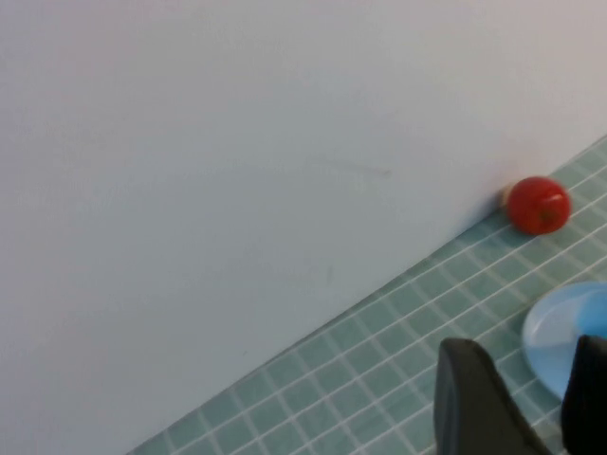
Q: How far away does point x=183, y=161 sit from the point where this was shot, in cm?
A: About 52.9 cm
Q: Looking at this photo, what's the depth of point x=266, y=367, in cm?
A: About 79.6 cm
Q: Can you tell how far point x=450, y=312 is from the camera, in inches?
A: About 31.1 in
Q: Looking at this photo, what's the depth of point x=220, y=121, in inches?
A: About 20.7 in
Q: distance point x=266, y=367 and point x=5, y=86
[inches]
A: About 19.9 in
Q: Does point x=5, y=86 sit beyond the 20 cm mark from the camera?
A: Yes
